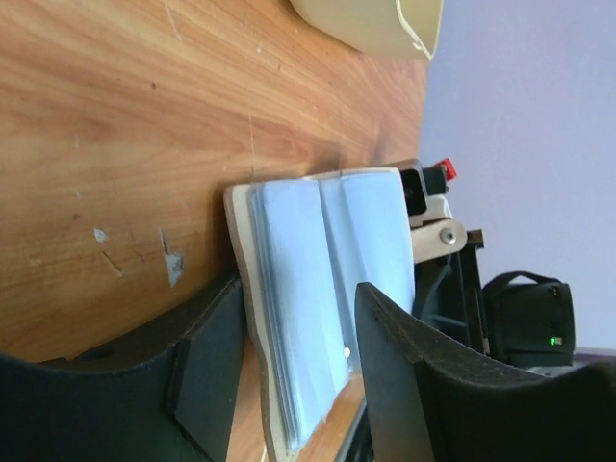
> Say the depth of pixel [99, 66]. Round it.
0.08 m
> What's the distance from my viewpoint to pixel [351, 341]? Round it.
0.20 m
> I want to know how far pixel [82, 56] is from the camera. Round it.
0.08 m
